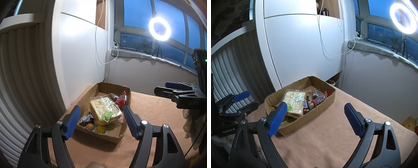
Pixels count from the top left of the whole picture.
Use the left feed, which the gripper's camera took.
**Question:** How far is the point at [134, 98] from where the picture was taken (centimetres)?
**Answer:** approx. 37.6 centimetres

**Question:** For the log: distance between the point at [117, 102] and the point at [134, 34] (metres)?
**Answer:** approx. 1.418 metres

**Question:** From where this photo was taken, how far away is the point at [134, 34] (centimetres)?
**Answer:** approx. 114.1 centimetres

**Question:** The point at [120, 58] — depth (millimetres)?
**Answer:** approx. 754 millimetres

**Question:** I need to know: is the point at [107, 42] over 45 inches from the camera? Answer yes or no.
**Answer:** no

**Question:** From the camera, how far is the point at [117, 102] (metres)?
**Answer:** approx. 0.300 metres

